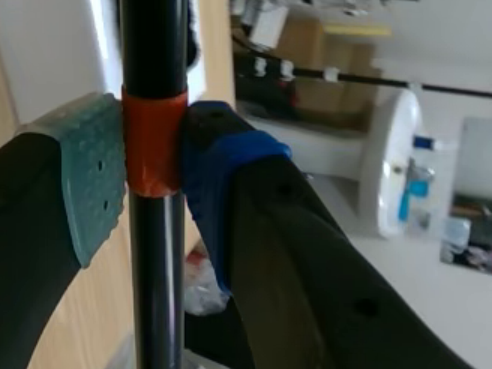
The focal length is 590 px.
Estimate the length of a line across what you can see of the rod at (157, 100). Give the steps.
Actual size ≈ 1.2 cm
Endpoints: (122, 100), (186, 100)
Apparent size = 186 - 122 = 64 px
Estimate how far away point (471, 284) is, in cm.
232.8
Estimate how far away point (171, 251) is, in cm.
12.4
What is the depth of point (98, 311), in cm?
50.5
